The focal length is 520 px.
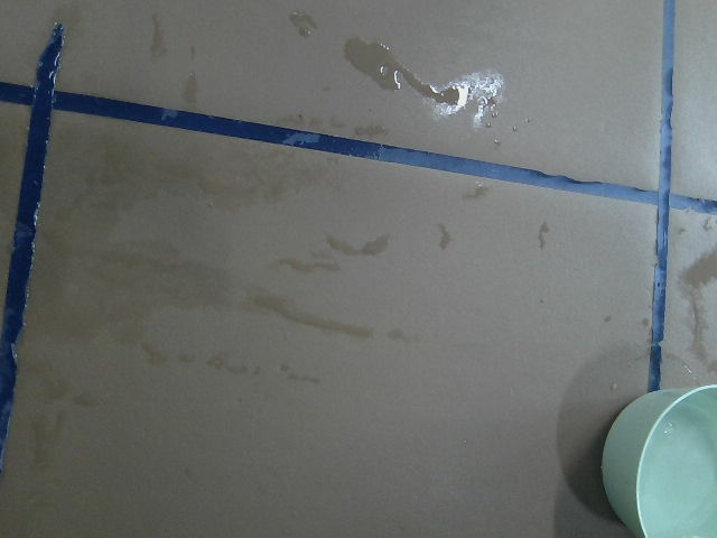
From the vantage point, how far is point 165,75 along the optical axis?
28.9 centimetres

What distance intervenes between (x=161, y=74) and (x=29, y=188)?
0.304 ft

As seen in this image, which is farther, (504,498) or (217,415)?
(504,498)

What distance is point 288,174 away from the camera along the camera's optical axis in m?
0.304

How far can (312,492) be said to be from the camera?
300 millimetres

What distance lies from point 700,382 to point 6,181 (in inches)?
18.01

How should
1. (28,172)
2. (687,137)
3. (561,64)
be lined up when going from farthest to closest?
(687,137) → (561,64) → (28,172)

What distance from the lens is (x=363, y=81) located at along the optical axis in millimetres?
318

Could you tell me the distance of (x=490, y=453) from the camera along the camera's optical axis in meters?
0.329

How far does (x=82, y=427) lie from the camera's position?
0.271 meters

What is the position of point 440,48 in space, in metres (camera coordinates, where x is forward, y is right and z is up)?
(0.331, 0.052, 0.142)

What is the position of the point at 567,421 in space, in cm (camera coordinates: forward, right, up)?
(34.4, 13.7, -9.9)

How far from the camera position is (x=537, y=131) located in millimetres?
346

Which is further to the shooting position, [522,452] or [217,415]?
[522,452]

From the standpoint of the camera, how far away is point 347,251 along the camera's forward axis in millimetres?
311

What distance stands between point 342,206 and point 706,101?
290 millimetres

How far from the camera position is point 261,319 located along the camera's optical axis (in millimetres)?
297

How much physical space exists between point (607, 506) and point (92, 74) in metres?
0.413

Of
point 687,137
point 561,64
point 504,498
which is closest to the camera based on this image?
point 504,498

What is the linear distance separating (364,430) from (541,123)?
9.05 inches

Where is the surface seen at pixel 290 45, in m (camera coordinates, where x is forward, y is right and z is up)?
(0.307, -0.040, 0.134)

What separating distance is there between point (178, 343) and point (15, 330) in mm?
80

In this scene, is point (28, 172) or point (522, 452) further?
point (522, 452)
